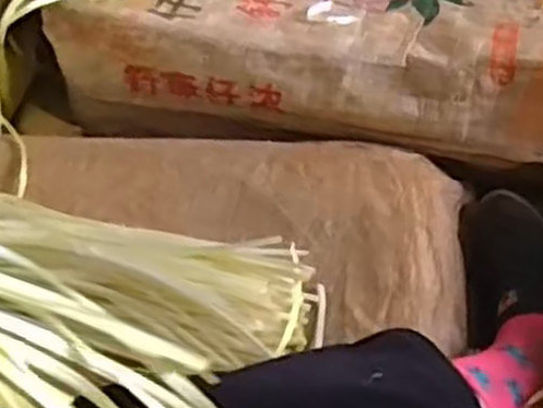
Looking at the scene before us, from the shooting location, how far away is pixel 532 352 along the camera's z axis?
0.674m

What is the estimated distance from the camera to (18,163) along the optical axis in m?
0.863

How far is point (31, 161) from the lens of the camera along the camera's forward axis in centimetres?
86.1

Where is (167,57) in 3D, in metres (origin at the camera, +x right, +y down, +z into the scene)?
(-0.100, -0.146, 0.876)

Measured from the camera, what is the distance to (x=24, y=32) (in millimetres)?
967

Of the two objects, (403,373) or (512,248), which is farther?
(512,248)

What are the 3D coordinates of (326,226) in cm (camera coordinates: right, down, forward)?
(4.9, 2.0, 75.3)

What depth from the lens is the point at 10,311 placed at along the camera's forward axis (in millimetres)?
347

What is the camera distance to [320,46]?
2.675 ft

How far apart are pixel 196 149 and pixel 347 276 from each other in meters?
0.214

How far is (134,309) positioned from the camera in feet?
2.299

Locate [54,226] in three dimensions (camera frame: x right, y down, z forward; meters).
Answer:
(-0.173, 0.018, 0.740)

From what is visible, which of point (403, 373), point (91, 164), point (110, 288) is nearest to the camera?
point (403, 373)

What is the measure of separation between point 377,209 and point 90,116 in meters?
0.372

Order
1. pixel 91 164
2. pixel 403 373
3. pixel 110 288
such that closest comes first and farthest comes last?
pixel 403 373, pixel 110 288, pixel 91 164

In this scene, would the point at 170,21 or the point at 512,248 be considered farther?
the point at 170,21

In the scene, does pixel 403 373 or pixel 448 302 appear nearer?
pixel 403 373

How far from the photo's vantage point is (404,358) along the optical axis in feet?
1.963

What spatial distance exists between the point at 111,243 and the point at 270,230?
0.131 m

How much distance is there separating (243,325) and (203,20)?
322 mm

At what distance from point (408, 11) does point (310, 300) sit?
331mm

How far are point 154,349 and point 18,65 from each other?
0.613 meters

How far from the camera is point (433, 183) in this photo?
0.781 m
